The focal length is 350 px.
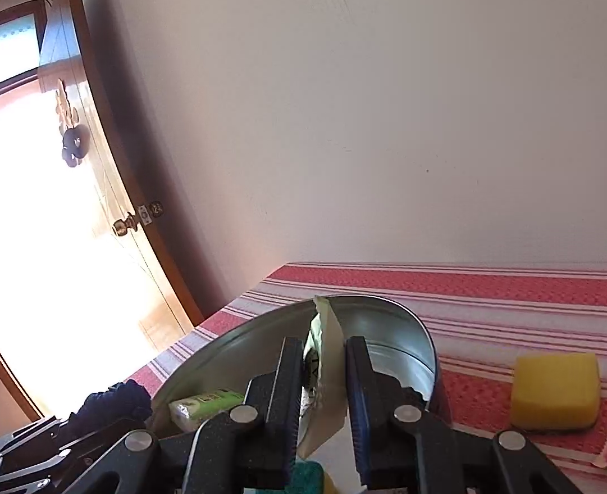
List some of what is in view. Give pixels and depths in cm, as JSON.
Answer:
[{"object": "snack packet", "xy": [325, 376], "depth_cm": 10.1}]

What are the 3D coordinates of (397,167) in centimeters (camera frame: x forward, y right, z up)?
(47.7, 13.4, 11.5)

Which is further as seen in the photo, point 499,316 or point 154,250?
point 154,250

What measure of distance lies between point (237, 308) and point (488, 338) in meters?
0.45

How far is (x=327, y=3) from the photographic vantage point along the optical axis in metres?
0.41

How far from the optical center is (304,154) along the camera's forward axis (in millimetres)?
587

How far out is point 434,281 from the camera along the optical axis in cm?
44.7

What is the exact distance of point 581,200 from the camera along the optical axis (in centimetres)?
31.3

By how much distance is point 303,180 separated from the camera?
61.6 centimetres

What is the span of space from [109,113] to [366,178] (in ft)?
2.57

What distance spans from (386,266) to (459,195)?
17.6 centimetres

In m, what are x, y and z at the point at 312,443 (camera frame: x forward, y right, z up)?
(0.110, 0.003, -0.070)

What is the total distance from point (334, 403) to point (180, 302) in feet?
3.22

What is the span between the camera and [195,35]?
24.46 inches

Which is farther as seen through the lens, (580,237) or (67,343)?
(67,343)

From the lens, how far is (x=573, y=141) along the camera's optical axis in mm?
292

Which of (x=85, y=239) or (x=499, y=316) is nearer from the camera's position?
(x=499, y=316)

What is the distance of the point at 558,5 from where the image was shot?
0.736ft
